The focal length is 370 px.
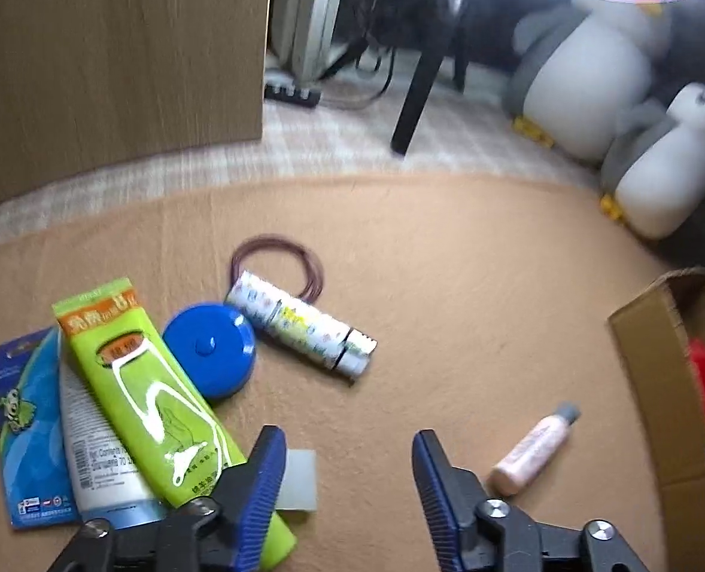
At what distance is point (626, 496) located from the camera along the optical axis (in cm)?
18.1

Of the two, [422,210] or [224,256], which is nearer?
[224,256]

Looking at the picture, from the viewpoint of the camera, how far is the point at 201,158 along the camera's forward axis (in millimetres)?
258

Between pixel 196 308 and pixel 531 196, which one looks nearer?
pixel 196 308

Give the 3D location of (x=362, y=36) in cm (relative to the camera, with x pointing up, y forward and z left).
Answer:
(22.9, 28.0, -1.0)

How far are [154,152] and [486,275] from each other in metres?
0.27

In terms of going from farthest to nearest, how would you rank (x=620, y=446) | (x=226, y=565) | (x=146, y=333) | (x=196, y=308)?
(x=620, y=446), (x=196, y=308), (x=146, y=333), (x=226, y=565)

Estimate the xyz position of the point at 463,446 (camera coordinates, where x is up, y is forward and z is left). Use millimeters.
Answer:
(-87, 183, -62)

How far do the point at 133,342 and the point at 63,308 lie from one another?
4.3 centimetres

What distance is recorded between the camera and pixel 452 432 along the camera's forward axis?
7.32 inches

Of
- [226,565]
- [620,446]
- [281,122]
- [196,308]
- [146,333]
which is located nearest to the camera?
[226,565]

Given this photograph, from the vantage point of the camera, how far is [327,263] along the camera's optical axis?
0.739 ft

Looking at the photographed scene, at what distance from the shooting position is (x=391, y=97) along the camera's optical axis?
354mm

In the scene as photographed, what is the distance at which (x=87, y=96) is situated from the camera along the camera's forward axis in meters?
0.19

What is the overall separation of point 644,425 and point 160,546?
0.33 meters

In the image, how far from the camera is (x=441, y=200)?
27.7 centimetres

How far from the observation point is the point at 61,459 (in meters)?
0.13

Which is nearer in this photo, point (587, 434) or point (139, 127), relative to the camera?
point (587, 434)

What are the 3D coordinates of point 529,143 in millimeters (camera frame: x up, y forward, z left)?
(174, 376, -205)

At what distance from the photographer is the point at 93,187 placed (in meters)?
0.23

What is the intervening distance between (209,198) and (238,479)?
199mm

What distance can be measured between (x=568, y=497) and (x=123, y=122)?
0.40 m

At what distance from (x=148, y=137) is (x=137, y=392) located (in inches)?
7.93
